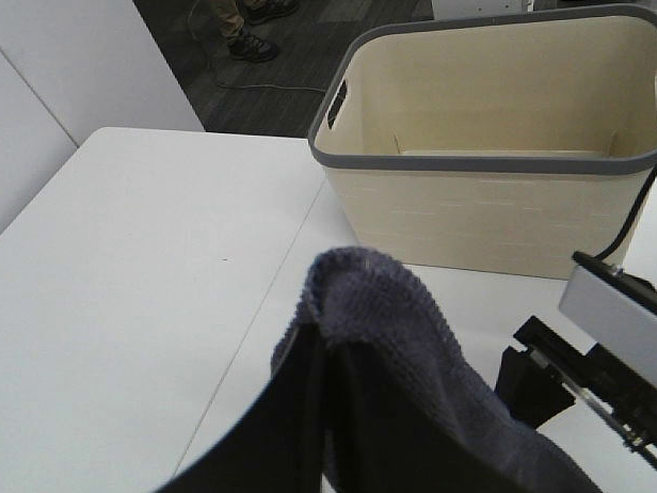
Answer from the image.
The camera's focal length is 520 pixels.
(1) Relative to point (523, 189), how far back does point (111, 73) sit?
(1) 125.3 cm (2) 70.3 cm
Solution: 2
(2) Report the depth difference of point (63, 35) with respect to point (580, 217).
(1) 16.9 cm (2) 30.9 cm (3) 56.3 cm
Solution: 3
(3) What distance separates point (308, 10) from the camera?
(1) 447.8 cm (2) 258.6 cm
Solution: 2
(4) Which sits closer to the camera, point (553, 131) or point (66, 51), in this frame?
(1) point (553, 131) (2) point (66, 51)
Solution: 1
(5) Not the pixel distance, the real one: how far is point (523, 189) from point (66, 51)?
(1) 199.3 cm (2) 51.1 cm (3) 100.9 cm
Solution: 3
